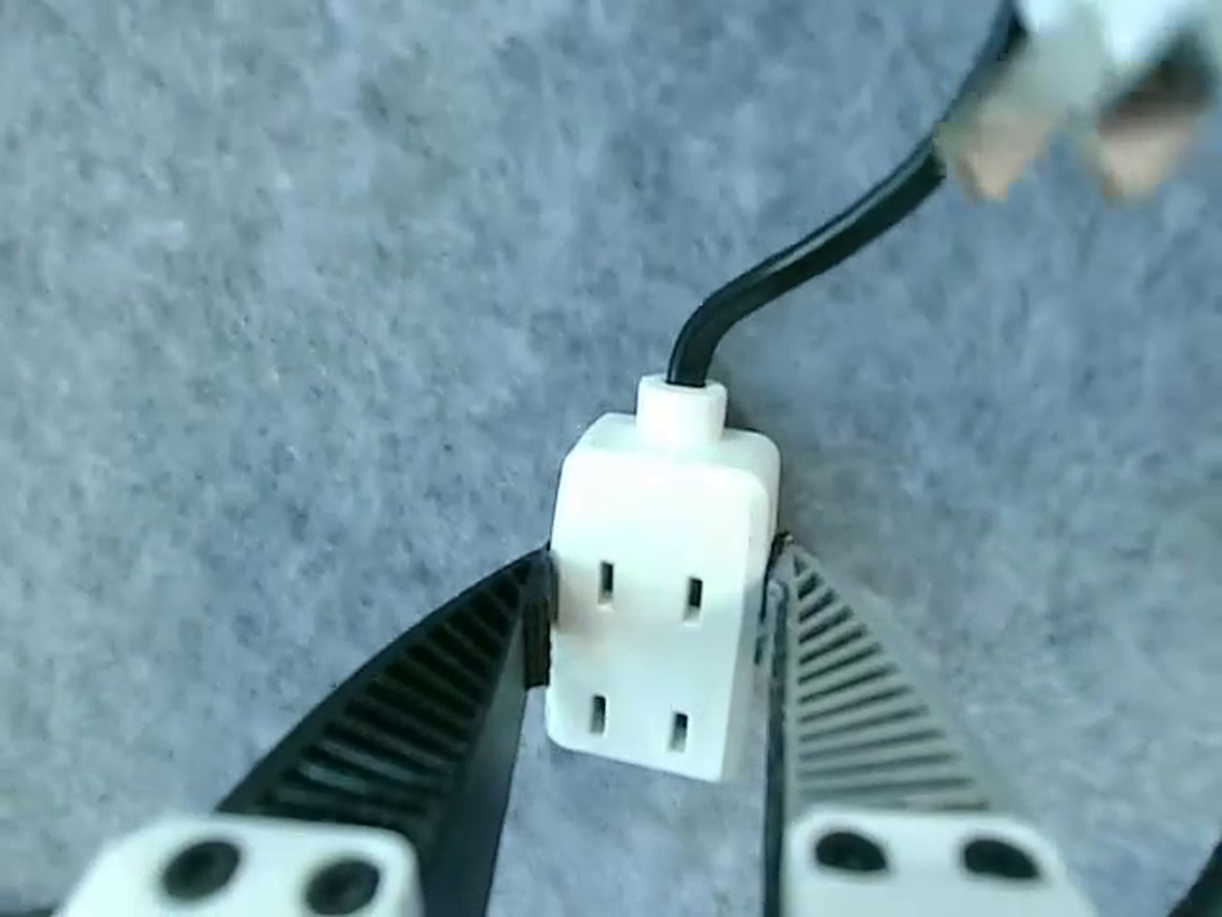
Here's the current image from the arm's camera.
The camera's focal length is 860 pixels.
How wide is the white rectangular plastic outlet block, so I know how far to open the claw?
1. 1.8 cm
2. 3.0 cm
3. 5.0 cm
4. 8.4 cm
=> 2.
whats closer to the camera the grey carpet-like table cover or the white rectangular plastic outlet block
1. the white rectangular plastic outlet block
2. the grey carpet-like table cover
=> 1.
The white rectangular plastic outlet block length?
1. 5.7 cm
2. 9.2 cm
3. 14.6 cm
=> 1.
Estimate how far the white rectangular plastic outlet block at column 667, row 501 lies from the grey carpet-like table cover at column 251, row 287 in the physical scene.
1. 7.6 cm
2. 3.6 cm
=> 1.
